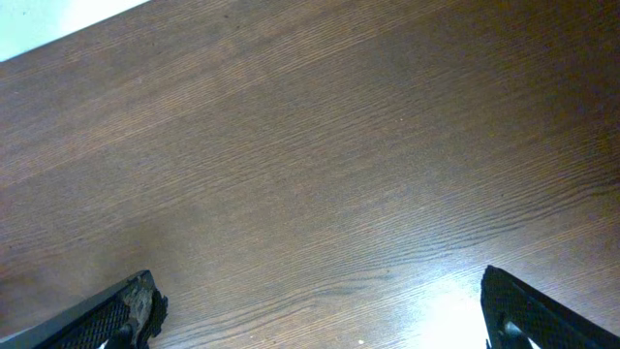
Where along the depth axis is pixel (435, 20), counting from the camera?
approximately 37.5 centimeters
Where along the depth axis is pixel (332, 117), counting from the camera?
approximately 37.7 centimeters
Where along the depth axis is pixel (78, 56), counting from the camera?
approximately 38.9 centimeters
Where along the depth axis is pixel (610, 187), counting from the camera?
approximately 36.6 centimeters
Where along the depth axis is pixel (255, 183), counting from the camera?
approximately 37.9 centimeters
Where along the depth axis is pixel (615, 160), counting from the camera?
approximately 36.6 centimeters
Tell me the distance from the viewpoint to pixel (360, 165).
approximately 37.5 centimeters
